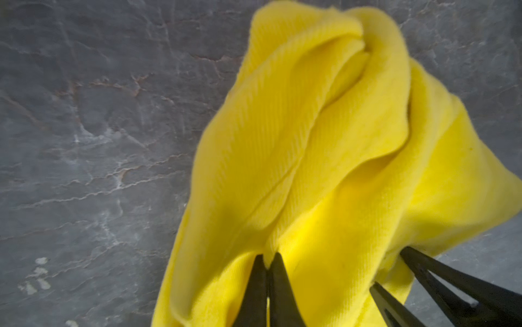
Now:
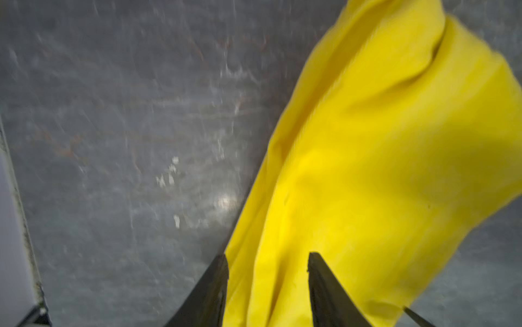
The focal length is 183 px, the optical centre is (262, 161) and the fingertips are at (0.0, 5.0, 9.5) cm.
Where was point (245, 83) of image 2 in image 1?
[123, 148]
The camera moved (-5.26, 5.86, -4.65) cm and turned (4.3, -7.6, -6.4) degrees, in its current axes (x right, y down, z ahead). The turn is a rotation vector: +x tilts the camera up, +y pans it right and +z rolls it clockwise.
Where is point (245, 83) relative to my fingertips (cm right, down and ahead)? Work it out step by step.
Match in image 1: (123, 148)
Lens distortion: small
With the camera's turn undone = (123, 148) rotated by (-4.3, 7.6, 6.4) degrees = (160, 149)
Disparity in x = 160 - 245 = -85 px
Pixels from centre = 160 - 262 = -102 px
Depth = (focal length * move right - pixels from centre * move ahead) / disparity = (183 * (-5.26) - (-102) * (-4.65)) / (-85) = (-962.58 - 474.3) / (-85) = -1436.88 / (-85) = 16.9 cm
Right of the camera: about -1.5 cm
Down from the camera: about -6.7 cm
Offset = (right, down, depth) - fingertips = (-1.5, -6.7, 16.9) - (0.0, 5.0, 9.5) = (-1.5, -11.7, 7.4) cm
Would closing now pinch that exact spot? no
